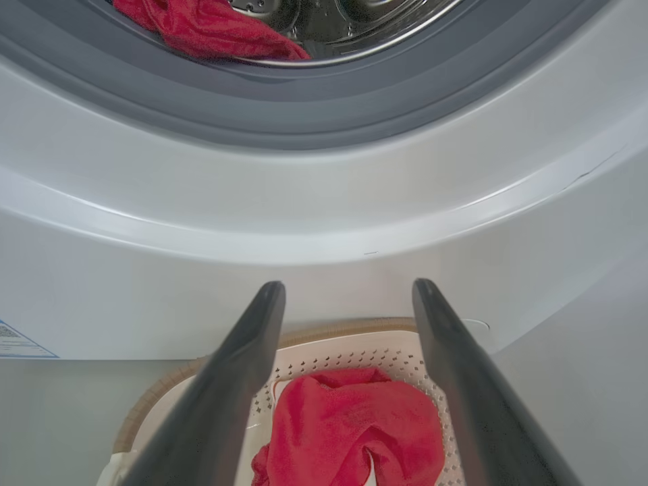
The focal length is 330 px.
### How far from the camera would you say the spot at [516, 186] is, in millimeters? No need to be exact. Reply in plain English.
Approximately 205 mm.

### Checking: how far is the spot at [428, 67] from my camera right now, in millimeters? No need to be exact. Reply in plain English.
Around 173 mm.

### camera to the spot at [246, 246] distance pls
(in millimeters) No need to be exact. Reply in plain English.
The depth is 241 mm.

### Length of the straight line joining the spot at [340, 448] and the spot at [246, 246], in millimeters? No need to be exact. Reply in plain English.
Roughly 171 mm in a straight line.

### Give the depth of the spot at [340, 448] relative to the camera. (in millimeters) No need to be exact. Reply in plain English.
Estimated at 244 mm.

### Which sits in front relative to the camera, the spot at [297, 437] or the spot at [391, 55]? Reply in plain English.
The spot at [391, 55] is nearer.

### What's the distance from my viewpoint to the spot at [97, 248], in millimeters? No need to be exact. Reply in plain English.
Maybe 222 mm.

